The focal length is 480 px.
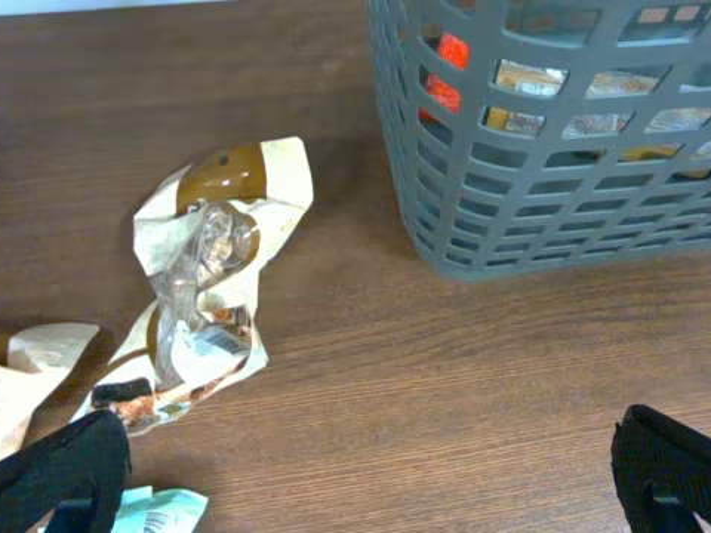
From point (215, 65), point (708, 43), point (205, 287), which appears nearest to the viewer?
point (708, 43)

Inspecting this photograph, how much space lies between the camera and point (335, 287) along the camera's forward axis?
0.358 m

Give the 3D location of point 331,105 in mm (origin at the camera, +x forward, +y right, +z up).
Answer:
(446, -22, 148)

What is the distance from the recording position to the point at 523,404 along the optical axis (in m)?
0.315

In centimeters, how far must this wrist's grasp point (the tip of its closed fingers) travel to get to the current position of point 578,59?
13.0

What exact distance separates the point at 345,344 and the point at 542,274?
160mm

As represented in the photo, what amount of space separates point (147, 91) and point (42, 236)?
0.543 ft

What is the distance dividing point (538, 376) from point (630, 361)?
0.069 metres

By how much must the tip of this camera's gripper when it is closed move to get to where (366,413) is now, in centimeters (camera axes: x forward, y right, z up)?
(22.0, 0.3, -6.3)

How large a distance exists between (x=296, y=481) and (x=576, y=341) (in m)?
0.214

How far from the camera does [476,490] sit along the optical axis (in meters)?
0.292

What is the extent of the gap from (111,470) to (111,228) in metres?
0.347

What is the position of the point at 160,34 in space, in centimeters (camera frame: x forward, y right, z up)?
(49.5, -19.7, 23.5)

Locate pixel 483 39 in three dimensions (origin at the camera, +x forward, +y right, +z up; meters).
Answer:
(0.150, 0.041, 0.072)

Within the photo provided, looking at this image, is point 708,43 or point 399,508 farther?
point 399,508

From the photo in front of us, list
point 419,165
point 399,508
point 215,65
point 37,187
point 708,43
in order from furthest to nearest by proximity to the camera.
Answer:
point 215,65, point 37,187, point 399,508, point 419,165, point 708,43

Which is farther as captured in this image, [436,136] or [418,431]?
[418,431]

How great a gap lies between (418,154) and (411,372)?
0.157 metres

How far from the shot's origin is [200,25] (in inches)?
19.73

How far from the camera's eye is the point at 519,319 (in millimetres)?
344

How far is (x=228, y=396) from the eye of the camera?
322 mm

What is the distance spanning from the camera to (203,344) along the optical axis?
274 millimetres

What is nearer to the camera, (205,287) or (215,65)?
(205,287)

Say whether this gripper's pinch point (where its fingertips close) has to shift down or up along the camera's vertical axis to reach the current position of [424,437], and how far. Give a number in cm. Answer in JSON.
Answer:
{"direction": "down", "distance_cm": 7.6}

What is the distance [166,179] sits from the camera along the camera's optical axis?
0.390 m

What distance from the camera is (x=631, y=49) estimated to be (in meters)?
0.143

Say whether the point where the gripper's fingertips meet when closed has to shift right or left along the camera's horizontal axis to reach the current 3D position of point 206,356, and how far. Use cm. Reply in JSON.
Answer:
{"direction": "left", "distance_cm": 8.6}
